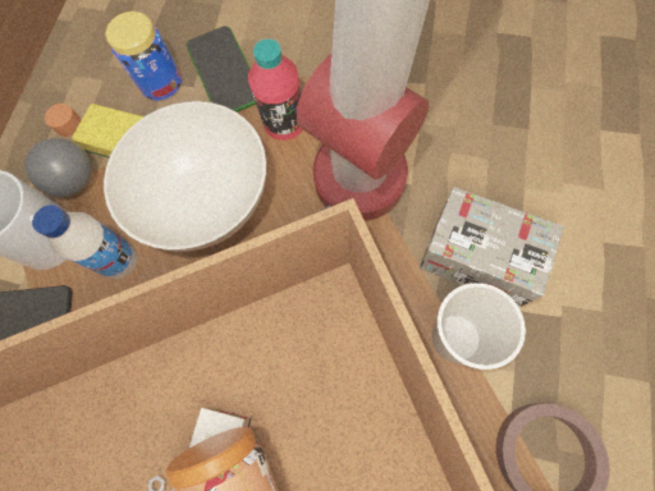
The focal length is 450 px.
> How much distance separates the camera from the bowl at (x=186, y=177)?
58.7 centimetres
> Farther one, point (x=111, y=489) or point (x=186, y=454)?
Point (x=111, y=489)
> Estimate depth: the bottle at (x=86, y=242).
45.9 centimetres
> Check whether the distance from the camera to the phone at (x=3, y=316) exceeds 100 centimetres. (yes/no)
No
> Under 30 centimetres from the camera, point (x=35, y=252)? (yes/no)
No
